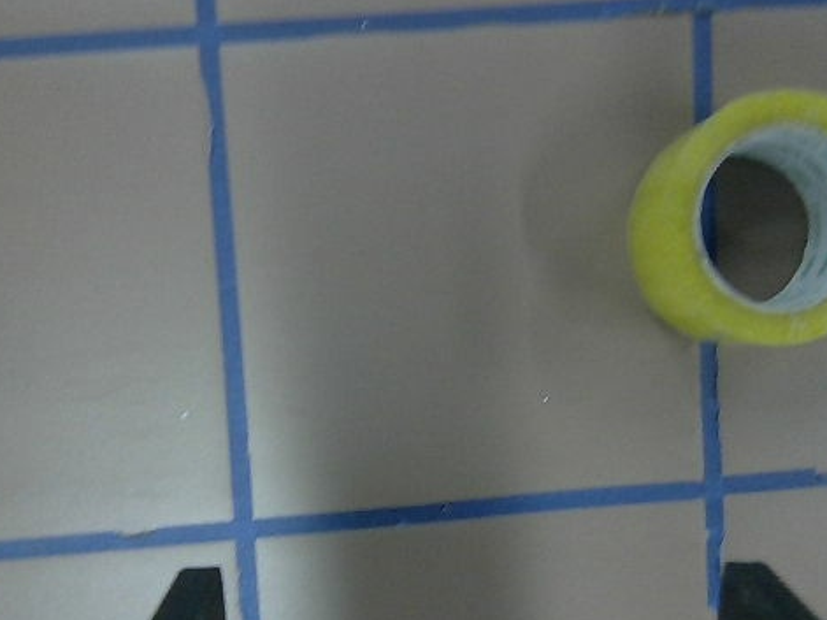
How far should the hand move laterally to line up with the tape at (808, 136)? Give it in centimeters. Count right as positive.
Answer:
+16.1
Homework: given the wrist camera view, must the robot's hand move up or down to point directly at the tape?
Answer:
up
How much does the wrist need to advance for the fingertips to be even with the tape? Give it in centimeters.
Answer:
23.9
